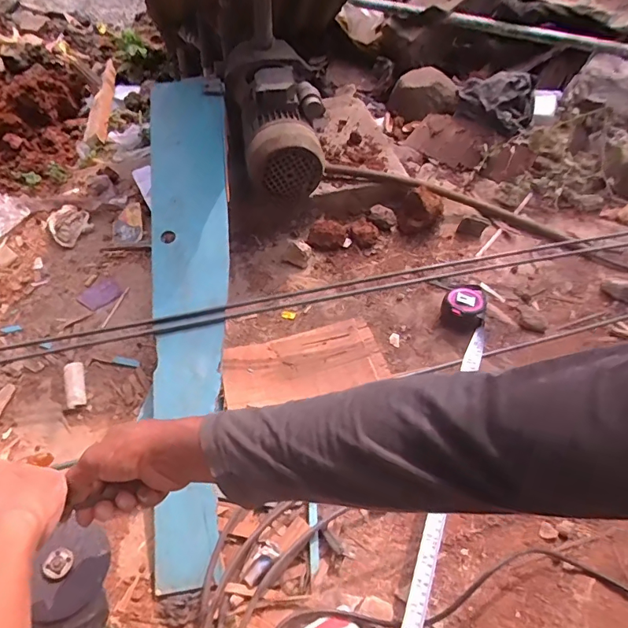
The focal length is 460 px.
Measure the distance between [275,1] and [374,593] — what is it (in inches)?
51.10

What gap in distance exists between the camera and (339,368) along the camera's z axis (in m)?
0.727

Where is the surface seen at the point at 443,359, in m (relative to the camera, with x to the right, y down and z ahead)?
(0.209, 0.073, 0.743)

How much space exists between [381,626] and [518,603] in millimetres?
164

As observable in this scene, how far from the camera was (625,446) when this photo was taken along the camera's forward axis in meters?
0.226

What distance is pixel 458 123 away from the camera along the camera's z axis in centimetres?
101.5

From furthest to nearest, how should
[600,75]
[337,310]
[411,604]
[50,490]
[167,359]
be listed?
[600,75] → [337,310] → [167,359] → [411,604] → [50,490]

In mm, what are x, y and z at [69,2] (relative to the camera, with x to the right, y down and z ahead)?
(-774, -986, 1456)

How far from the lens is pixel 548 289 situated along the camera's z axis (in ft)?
2.687

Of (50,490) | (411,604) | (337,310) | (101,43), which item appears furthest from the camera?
(101,43)

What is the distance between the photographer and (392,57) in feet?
4.157

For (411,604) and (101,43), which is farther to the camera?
(101,43)

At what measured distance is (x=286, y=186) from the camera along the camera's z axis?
2.675 feet

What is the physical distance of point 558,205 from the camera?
3.091 feet

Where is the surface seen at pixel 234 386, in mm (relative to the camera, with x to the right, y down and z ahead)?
(-119, 108, 692)

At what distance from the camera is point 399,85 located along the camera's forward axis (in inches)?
44.61

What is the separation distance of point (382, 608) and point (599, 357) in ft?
1.427

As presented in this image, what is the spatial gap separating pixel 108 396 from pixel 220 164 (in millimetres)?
433

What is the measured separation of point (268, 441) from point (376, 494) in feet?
0.296

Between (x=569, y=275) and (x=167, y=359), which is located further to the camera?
(x=569, y=275)

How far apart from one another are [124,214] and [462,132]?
742mm

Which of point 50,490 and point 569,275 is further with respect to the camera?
point 569,275

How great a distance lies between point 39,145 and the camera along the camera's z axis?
1.090m
